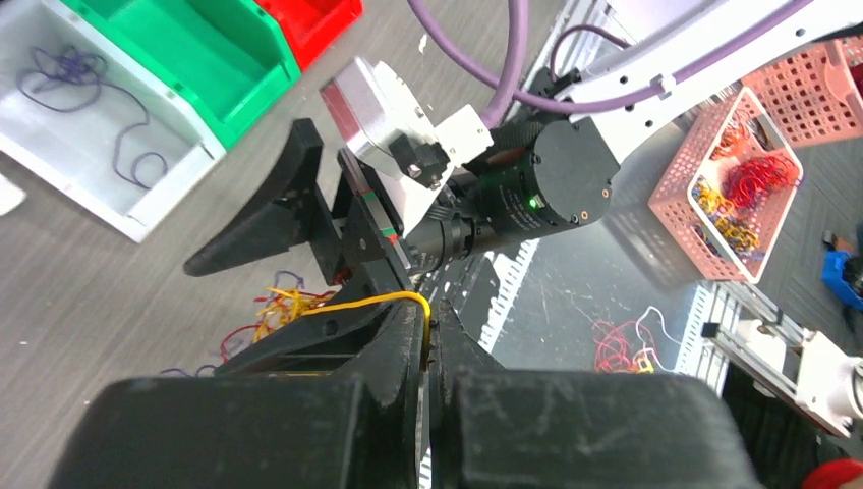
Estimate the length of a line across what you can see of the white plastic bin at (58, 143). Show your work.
True span ≈ 12.1 cm
Edges: (36, 174), (129, 57)
Span in pixels = √((129 − 36)² + (174 − 57)²) = 149 px
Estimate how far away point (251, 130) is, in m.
0.484
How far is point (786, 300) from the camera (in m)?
2.365
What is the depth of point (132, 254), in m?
0.422
